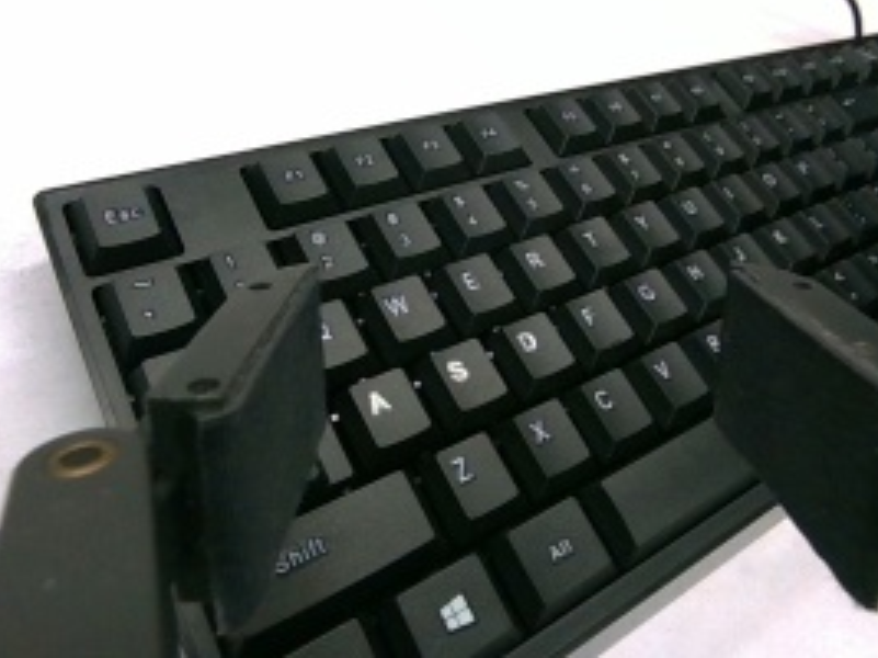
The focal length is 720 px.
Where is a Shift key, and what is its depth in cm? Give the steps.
Location: (353, 544)
Endpoints: (308, 516), (346, 596)
Size in the image = sqrt((346 - 308)^2 + (596 - 516)^2) = 89 px
True size ≈ 1.5 cm
Distance = focal length * true size / size in the image = 720 * 1.5 / 89 = 12.1 cm
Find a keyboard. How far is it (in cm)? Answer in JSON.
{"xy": [521, 231], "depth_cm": 18.1}
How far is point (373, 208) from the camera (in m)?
0.17
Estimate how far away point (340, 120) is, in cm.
21.4
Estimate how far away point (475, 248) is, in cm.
17.3
